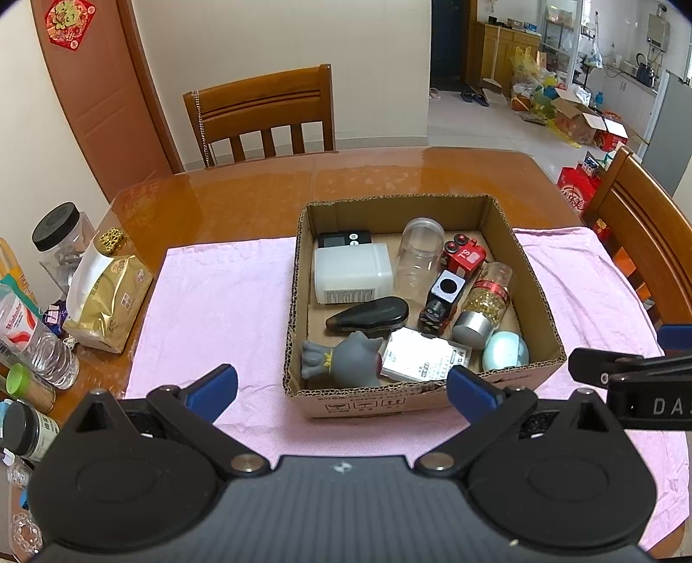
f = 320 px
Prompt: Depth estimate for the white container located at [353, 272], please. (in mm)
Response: The white container located at [353, 272] sits about 338mm away.

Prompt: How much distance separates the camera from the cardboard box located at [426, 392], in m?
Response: Depth: 0.25m.

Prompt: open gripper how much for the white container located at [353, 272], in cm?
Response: Approximately 8cm.

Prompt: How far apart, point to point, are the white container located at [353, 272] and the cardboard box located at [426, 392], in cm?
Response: Around 15cm.

